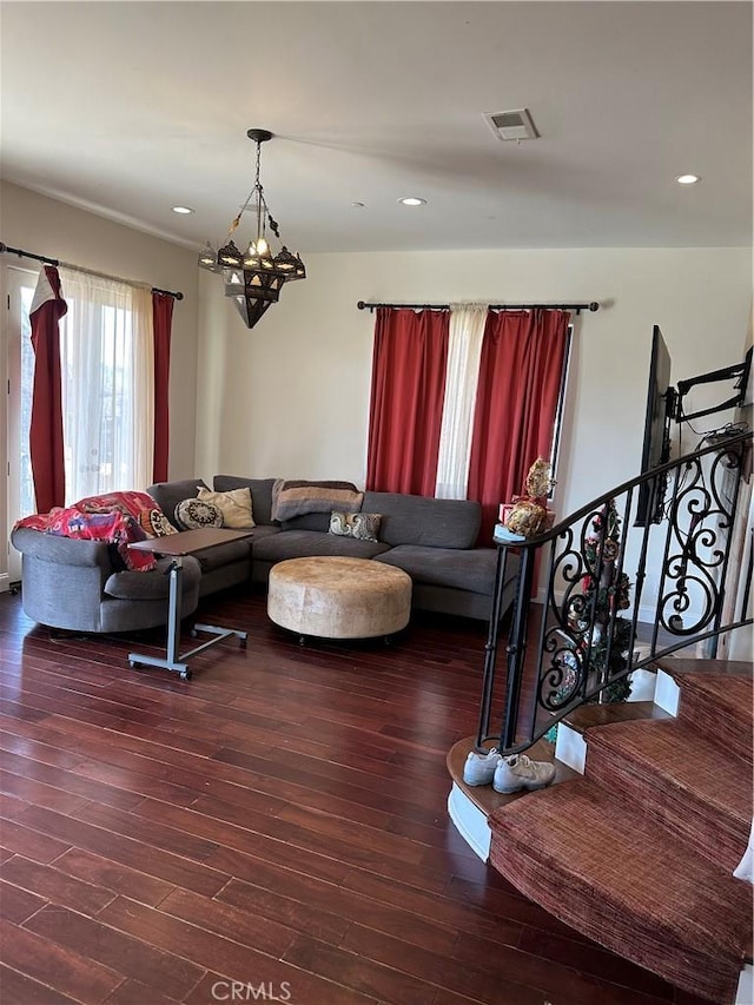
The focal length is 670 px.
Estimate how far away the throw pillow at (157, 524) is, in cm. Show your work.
Opposite edges: (147, 511), (168, 536)
True size parallel to the image plane ≈ 23.3 cm
Apparent size = sqrt((168 - 147)^2 + (536 - 511)^2) = 33 px
Depth = focal length * true size / apparent size = 670 * 23.3 / 33 = 473.1 cm
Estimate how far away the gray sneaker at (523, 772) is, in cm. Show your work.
Opposite edges: (492, 779), (555, 768)
True size parallel to the image plane ≈ 23.9 cm
Apparent size = sqrt((555 - 492)^2 + (779 - 768)^2) = 64 px
Depth = focal length * true size / apparent size = 670 * 23.9 / 64 = 250.2 cm
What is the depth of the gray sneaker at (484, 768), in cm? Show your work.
Opposite edges: (463, 768), (496, 768)
True size parallel to the image plane ≈ 12.8 cm
Apparent size = 496 - 463 = 33 px
Depth = focal length * true size / apparent size = 670 * 12.8 / 33 = 259.9 cm
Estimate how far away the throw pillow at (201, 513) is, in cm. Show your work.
Opposite edges: (174, 514), (221, 512)
True size parallel to the image plane ≈ 39.3 cm
Apparent size = sqrt((221 - 174)^2 + (514 - 512)^2) = 47 px
Depth = focal length * true size / apparent size = 670 * 39.3 / 47 = 560.2 cm
